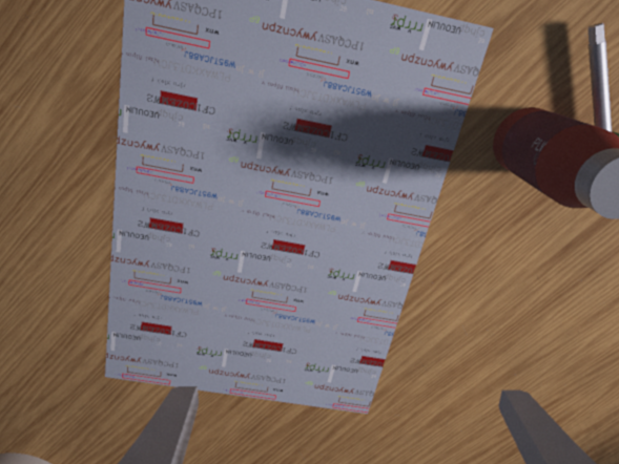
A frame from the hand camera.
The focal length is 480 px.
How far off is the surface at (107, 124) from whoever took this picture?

0.295 meters

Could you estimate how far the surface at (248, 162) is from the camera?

0.306 meters

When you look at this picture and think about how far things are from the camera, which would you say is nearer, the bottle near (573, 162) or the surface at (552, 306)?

the bottle near (573, 162)

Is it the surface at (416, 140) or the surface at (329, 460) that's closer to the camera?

the surface at (416, 140)

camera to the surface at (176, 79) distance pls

0.285 meters

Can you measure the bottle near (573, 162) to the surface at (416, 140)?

0.099 meters

